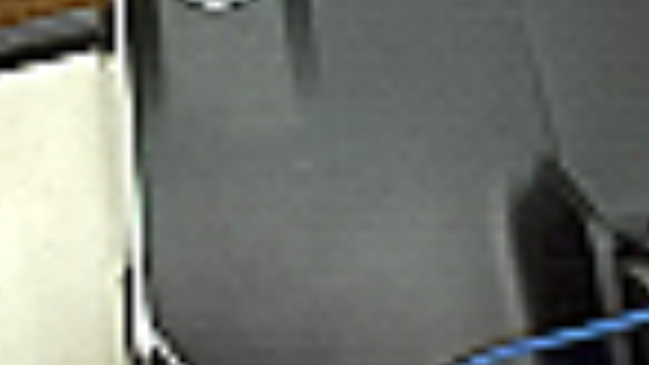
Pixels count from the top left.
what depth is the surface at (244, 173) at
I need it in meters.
0.445 meters.
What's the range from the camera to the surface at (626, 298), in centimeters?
Estimated at 37.6 centimeters.
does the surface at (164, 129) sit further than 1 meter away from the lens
no
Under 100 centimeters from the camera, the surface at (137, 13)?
yes
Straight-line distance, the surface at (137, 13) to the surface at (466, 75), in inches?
Straight line: 7.3 inches.
